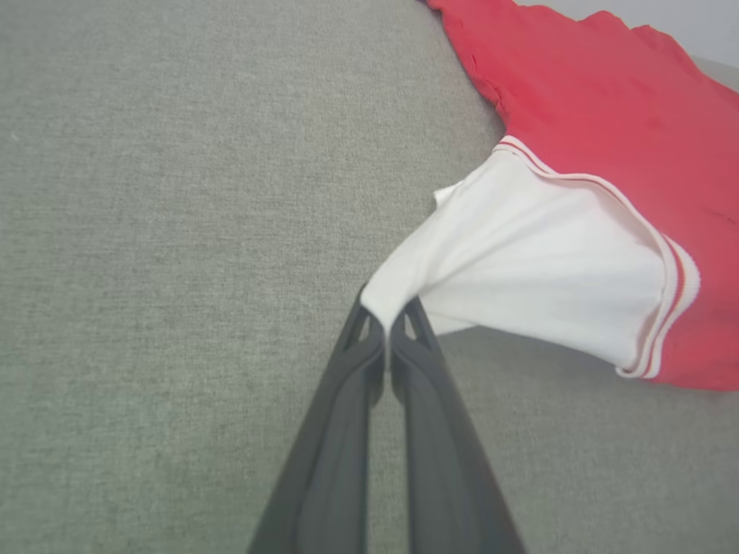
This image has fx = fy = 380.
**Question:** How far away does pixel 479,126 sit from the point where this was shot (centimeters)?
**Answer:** Approximately 24.8 cm

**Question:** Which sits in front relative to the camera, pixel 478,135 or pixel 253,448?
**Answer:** Pixel 253,448

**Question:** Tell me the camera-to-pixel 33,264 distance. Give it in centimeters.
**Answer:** Approximately 16.9 cm

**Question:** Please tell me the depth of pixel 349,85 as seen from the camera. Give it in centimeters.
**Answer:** Approximately 24.9 cm

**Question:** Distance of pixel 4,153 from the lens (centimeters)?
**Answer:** Approximately 19.2 cm

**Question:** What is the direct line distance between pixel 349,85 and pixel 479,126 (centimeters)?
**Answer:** Approximately 9.3 cm

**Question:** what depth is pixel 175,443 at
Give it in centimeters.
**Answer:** Approximately 15.0 cm

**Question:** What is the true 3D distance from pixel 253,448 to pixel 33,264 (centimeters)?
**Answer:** Approximately 12.5 cm

